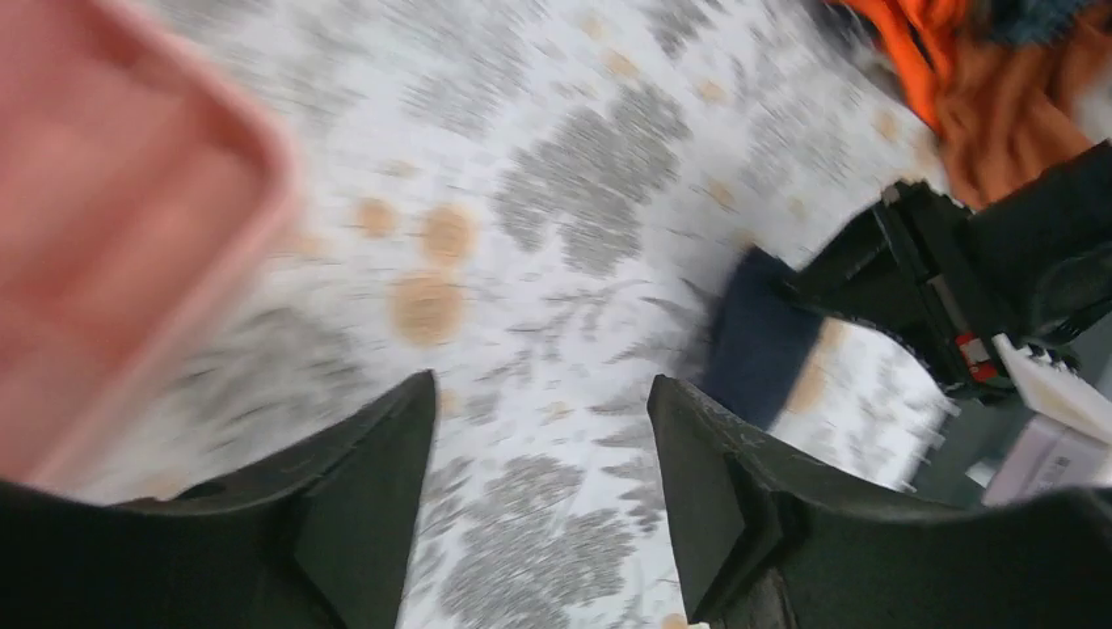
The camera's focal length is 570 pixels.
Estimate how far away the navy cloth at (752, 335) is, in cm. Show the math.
True size ≈ 5.8 cm
Opposite edges: (714, 316), (806, 362)
Apparent size = √((806 − 714)² + (362 − 316)²) = 103 px
Depth = focal length × true size ÷ apparent size = 570 × 5.8 ÷ 103 = 32.1 cm
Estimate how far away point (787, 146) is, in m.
0.359
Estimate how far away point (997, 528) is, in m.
0.040
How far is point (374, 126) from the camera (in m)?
0.297
